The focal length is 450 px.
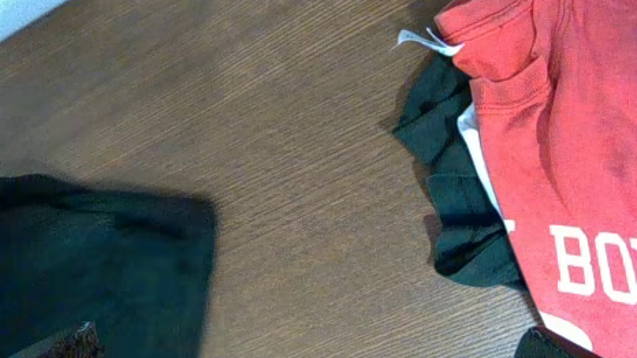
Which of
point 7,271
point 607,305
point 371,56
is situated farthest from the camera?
point 7,271

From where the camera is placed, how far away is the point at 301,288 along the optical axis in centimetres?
31.8

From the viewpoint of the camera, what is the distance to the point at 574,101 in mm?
275

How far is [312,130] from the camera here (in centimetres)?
32.7

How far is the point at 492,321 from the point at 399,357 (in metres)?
0.066

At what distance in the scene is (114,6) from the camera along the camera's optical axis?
36.4 centimetres

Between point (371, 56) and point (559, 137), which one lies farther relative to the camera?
point (371, 56)

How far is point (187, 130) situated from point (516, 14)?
0.244 meters

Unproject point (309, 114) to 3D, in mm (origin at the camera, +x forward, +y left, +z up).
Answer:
(328, 7, 48)

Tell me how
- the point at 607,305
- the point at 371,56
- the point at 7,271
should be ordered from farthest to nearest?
the point at 7,271, the point at 371,56, the point at 607,305

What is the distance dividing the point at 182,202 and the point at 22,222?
0.450 ft

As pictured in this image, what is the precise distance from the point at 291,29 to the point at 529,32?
0.164m

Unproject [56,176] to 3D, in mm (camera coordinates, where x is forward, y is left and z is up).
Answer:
(359, 216, 2)

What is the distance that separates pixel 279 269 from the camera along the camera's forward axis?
321 mm

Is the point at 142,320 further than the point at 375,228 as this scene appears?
Yes

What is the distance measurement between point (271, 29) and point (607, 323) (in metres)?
0.298

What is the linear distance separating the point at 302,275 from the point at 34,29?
311mm

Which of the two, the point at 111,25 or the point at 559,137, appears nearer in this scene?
the point at 559,137

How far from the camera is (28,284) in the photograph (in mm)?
346

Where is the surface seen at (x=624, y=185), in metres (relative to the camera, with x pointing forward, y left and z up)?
(0.266, -0.182, -0.004)

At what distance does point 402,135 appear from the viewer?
31.0 centimetres

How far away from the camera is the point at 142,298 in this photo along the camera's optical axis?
0.335 metres

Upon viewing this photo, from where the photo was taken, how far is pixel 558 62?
280 millimetres
